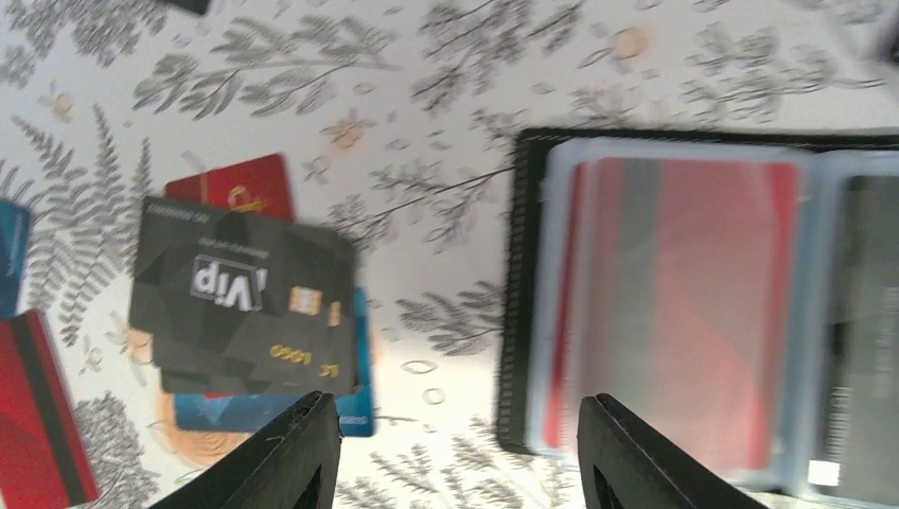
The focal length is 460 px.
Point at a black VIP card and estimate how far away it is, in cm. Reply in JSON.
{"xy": [235, 296], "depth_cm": 17.0}
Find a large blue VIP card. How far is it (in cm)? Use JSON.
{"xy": [14, 214], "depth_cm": 19.5}
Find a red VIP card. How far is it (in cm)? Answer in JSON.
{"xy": [45, 467], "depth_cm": 19.8}
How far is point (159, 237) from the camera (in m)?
0.18
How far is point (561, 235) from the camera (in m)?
0.14
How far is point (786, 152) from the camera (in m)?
0.13
